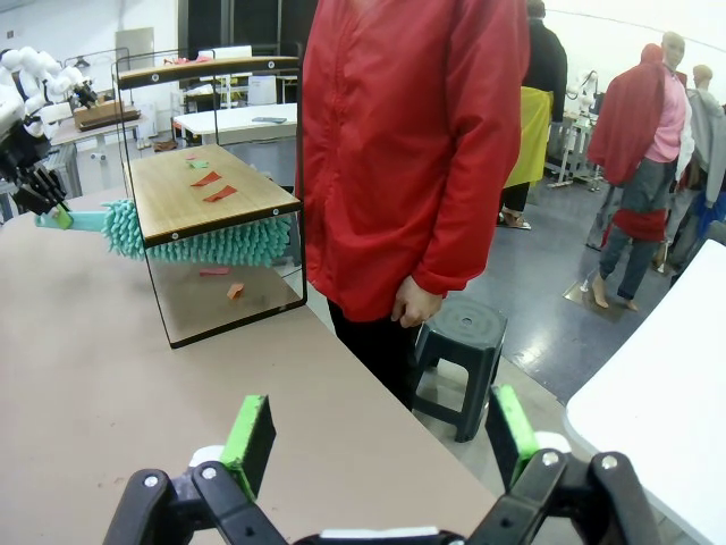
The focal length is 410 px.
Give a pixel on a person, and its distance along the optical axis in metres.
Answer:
(408, 149), 0.573 metres

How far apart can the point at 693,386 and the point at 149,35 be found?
6978 millimetres

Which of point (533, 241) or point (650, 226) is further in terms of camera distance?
point (533, 241)

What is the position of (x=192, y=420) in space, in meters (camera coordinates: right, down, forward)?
(-0.187, 0.148, 0.404)

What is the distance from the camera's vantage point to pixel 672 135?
5.193 feet

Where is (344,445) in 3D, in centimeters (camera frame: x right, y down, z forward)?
(-2.0, 16.4, 39.7)

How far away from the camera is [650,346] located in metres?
0.546

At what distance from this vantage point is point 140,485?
0.082 metres

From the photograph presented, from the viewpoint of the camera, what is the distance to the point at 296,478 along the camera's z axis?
14.13 inches

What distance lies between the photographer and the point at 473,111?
0.509 meters

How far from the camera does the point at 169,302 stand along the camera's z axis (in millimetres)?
586

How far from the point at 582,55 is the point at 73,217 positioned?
632.4cm

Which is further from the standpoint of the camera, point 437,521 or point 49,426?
point 49,426

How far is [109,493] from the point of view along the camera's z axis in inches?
12.21

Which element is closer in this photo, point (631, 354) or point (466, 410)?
point (631, 354)

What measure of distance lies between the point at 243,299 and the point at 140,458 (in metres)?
0.302

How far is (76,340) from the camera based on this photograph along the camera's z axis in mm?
489

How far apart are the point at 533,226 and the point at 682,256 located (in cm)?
128.4
